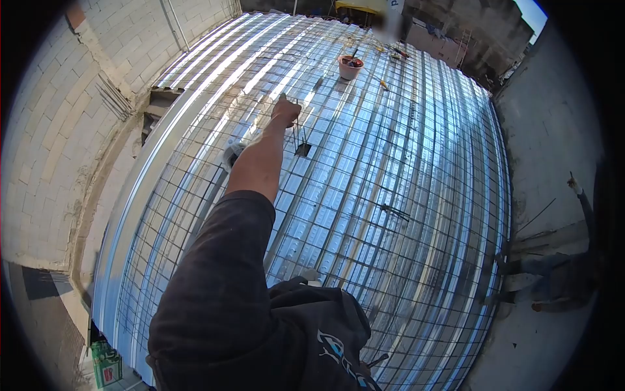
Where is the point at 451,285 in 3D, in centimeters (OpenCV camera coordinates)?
(122.8, 67.2, 122.8)

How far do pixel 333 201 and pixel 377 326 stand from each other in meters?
0.984

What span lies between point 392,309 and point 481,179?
1.601 m

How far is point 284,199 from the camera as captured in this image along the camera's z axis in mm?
1435

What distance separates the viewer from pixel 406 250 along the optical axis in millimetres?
1296

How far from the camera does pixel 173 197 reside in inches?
56.62

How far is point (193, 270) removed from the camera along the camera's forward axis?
0.146m

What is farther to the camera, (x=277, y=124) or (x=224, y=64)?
(x=224, y=64)

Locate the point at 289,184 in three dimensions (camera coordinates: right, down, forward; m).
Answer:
(-0.108, -0.151, 1.474)

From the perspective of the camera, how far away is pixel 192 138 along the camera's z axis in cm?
159.8

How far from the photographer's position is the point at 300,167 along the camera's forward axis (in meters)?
1.524

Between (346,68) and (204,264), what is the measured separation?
6.825ft

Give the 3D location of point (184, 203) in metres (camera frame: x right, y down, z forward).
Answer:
(-0.985, -0.011, 1.444)

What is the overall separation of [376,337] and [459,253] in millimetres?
981

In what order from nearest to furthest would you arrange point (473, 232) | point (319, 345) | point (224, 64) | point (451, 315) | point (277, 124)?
1. point (319, 345)
2. point (277, 124)
3. point (451, 315)
4. point (473, 232)
5. point (224, 64)

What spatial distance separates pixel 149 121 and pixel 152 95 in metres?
0.384

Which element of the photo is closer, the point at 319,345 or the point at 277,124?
the point at 319,345

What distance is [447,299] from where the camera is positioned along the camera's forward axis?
1.188 metres

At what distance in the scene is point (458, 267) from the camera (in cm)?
125.8

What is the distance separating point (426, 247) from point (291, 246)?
3.477 feet

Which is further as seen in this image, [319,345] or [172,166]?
[172,166]

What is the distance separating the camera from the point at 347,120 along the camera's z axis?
64.69 inches

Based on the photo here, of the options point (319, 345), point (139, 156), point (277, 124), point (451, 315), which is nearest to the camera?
point (319, 345)
